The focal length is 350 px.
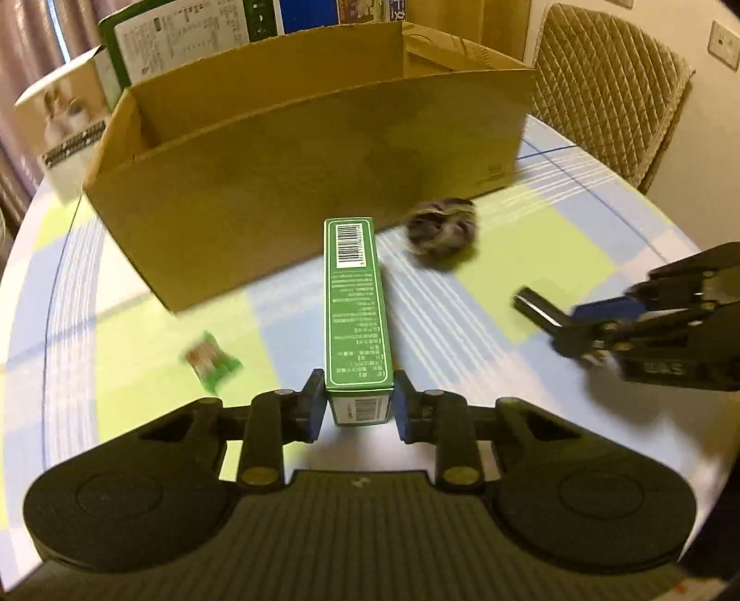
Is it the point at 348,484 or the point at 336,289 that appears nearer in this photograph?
the point at 348,484

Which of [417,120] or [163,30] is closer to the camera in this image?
[417,120]

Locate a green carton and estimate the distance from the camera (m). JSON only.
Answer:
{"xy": [356, 310], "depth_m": 0.165}

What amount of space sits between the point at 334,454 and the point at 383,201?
0.595 feet

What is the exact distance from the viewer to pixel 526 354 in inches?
8.31

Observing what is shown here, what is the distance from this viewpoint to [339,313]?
0.16m

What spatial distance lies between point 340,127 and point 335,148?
1.5 centimetres

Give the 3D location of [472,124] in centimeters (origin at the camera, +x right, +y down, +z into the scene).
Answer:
(8.6, -13.0, 23.3)

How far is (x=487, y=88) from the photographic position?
0.21 m

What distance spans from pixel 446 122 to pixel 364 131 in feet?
0.22

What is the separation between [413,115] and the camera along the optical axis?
8.10 inches

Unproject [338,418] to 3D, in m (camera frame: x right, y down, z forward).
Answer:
(-0.011, 0.063, 0.167)

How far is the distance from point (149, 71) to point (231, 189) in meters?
0.28

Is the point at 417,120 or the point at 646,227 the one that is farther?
the point at 646,227

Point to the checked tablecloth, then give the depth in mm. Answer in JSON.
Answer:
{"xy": [139, 361], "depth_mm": 218}

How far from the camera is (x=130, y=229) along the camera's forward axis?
0.564ft

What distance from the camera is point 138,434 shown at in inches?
2.65

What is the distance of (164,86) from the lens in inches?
10.56

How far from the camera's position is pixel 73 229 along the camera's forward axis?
32.0 centimetres
